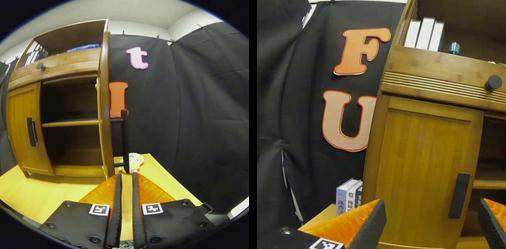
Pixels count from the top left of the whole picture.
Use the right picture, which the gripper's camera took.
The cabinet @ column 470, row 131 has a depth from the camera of 432 mm.
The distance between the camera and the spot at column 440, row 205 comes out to 438 mm.
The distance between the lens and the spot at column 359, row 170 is 896 mm.
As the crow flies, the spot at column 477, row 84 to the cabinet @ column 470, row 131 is 139 mm.
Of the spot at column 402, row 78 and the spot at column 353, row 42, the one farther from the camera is the spot at column 353, row 42.
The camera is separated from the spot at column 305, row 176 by 995 mm.
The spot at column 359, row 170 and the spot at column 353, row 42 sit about 728 mm from each other.
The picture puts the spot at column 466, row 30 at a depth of 795 mm.
